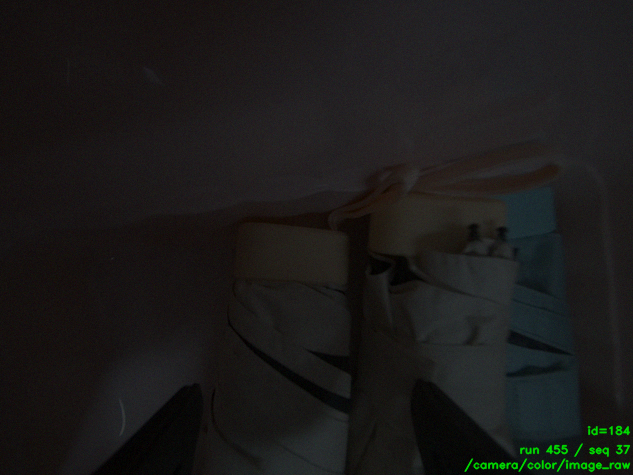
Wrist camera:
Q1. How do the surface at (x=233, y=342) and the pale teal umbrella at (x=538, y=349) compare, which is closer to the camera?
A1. It looks like the surface at (x=233, y=342) is nearer.

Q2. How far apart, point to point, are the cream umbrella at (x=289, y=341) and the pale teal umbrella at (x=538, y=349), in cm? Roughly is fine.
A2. Estimated: 12 centimetres.

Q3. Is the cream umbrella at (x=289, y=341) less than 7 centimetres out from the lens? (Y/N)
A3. N

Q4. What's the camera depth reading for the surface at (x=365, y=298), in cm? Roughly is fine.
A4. It's roughly 11 centimetres from the lens.

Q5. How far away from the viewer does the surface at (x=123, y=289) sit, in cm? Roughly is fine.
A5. Maybe 12 centimetres.

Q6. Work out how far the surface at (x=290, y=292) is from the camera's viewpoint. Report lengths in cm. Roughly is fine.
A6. Depth: 11 centimetres.

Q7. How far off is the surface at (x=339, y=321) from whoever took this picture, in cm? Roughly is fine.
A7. 11 centimetres from the camera.

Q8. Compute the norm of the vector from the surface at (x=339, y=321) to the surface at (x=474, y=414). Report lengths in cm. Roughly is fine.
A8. Somewhere around 6 centimetres.

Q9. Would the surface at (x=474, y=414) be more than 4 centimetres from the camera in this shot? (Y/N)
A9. Y

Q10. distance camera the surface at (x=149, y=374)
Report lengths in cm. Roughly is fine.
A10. The depth is 13 centimetres.

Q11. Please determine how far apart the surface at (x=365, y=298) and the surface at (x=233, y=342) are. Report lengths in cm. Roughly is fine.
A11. Looks like 6 centimetres.

